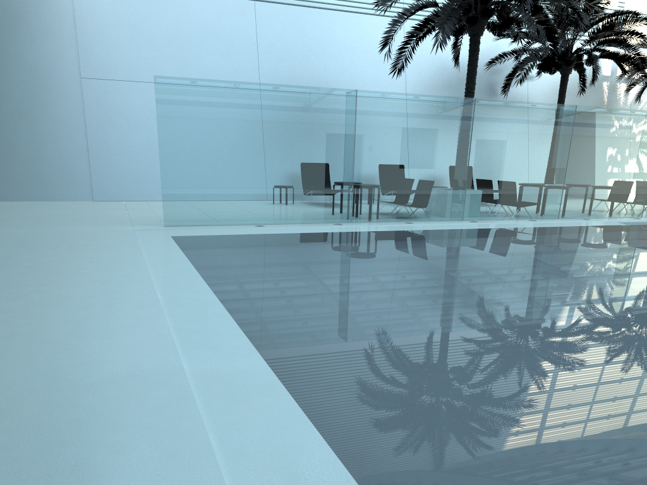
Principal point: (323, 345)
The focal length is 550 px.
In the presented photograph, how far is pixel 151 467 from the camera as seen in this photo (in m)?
2.55

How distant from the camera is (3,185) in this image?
14652 mm

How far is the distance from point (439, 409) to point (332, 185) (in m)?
9.06

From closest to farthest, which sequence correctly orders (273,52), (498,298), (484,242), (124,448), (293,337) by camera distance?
1. (124,448)
2. (293,337)
3. (498,298)
4. (484,242)
5. (273,52)

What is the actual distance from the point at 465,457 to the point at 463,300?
3328 mm

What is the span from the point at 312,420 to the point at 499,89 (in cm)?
2004

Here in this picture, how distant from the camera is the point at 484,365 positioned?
159 inches

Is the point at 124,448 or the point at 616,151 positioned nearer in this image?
the point at 124,448

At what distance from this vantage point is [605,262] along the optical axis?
833cm

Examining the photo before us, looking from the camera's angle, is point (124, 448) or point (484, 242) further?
point (484, 242)

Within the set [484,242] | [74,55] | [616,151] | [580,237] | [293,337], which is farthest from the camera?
[74,55]

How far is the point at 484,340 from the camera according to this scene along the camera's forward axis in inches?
181

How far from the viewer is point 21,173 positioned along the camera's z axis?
14779 mm

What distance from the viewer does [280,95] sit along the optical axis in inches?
418

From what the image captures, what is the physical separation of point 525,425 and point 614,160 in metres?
13.5

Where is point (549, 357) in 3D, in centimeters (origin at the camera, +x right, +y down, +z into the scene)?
(174, 10, 423)

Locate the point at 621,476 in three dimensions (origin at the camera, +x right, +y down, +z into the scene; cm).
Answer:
(144, 63, 266)

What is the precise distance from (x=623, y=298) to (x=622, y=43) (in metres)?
13.4

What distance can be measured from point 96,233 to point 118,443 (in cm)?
782

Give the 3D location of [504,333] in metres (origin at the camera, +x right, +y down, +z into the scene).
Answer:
(1.58, -0.10, 4.81)

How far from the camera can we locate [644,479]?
2636 mm

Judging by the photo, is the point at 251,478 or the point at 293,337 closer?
the point at 251,478

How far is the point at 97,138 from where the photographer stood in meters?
15.3
